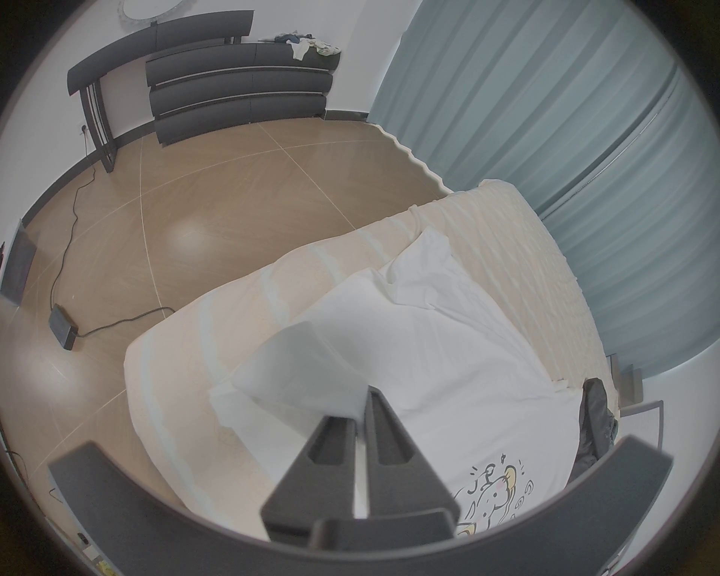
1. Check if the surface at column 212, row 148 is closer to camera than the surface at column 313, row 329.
No
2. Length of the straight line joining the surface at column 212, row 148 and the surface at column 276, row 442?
Approx. 136.3cm
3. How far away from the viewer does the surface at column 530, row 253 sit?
Approx. 49.3cm
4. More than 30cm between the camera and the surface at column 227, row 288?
No
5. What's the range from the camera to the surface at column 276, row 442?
Approx. 11.7cm
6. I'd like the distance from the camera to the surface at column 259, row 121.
Approx. 99.6cm
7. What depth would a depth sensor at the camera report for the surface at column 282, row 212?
Approx. 75.8cm
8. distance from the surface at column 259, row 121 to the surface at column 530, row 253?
Approx. 170.1cm
